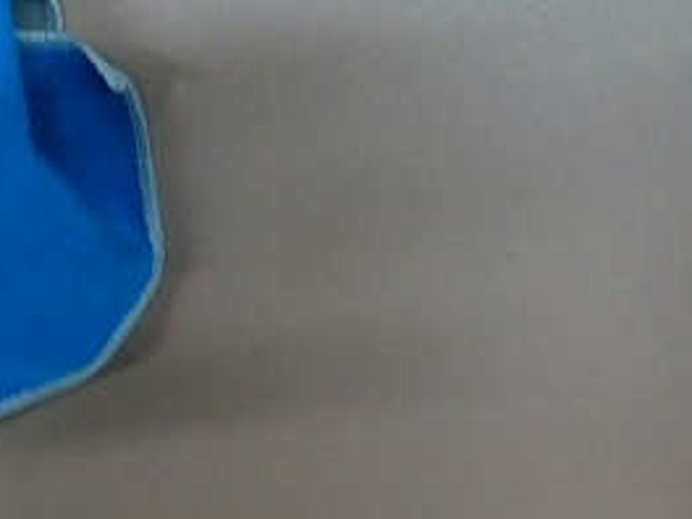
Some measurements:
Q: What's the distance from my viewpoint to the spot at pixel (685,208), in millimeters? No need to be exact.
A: 398
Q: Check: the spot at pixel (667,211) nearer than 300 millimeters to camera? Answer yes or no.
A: No.
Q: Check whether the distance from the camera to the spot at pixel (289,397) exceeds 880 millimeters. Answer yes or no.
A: No.
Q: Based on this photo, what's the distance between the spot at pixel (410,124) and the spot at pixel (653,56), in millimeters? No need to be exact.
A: 90
